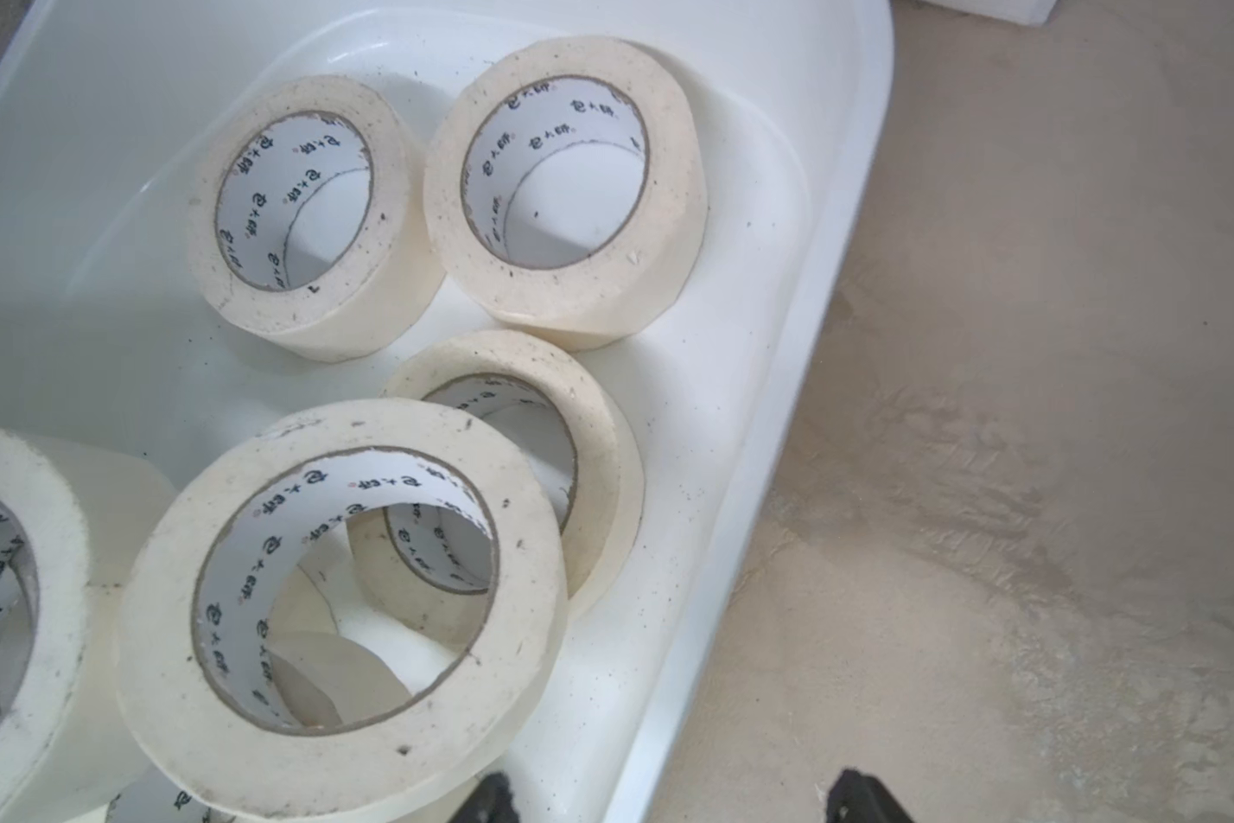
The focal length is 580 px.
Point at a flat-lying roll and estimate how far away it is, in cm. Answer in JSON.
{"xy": [345, 460], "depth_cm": 18.5}
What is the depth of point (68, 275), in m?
0.262
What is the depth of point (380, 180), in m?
0.256
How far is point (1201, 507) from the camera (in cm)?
21.7
